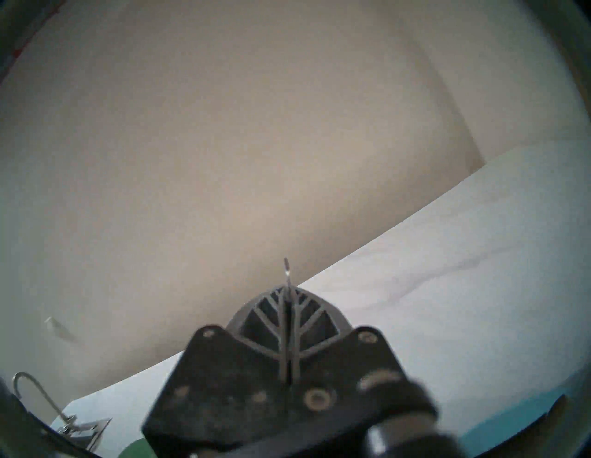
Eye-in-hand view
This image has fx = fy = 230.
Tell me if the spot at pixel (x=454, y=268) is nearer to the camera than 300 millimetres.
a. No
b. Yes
a
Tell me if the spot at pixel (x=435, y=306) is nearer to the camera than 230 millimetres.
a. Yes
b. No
b
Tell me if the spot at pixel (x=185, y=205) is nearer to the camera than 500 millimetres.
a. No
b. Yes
a
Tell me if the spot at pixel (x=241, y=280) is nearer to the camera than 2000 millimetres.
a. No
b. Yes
b
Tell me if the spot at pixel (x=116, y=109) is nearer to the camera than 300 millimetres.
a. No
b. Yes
a
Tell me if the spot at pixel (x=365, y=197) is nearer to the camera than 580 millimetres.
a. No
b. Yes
a
